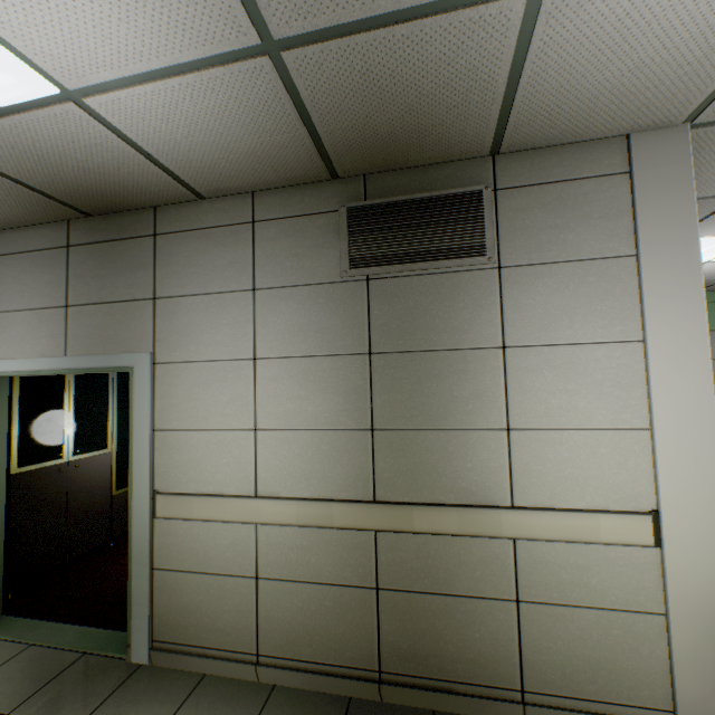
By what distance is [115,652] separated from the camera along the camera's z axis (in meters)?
2.59

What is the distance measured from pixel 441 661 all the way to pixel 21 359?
12.3 feet

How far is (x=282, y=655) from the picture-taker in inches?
91.6

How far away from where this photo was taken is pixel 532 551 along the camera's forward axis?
2053 millimetres

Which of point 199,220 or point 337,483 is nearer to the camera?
point 337,483

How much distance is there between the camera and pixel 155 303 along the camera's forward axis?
268 centimetres

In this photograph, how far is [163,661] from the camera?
2.48m

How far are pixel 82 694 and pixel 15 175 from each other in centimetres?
331

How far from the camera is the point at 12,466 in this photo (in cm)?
339

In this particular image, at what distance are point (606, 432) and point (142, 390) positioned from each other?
3.05m

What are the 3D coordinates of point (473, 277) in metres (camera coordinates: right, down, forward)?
(0.71, -0.49, 2.21)

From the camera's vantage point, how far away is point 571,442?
6.70 feet

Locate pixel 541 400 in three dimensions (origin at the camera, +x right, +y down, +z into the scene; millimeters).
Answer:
(1072, 251, 2086)

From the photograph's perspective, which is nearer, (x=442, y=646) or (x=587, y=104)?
(x=587, y=104)

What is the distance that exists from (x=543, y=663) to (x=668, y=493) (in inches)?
46.1

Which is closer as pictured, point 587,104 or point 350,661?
point 587,104

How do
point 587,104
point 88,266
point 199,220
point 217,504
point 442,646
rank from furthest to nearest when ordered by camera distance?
1. point 88,266
2. point 199,220
3. point 217,504
4. point 442,646
5. point 587,104

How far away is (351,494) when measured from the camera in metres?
2.29

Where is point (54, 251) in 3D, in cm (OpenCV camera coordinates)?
(-247, -86, 291)

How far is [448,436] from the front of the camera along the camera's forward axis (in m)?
2.18

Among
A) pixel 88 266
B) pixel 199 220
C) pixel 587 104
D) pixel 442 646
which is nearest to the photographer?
pixel 587 104

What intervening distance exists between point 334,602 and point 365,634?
26 cm

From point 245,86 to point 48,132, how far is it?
3.76ft
